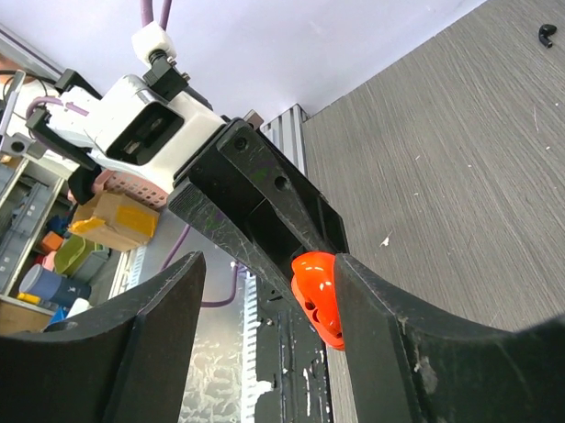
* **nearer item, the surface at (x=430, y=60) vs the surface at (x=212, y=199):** The surface at (x=212, y=199).
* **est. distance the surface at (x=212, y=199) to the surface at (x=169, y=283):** 12.6 cm.
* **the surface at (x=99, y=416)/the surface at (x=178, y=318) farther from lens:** The surface at (x=178, y=318).
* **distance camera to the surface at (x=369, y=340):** 9.5 cm.
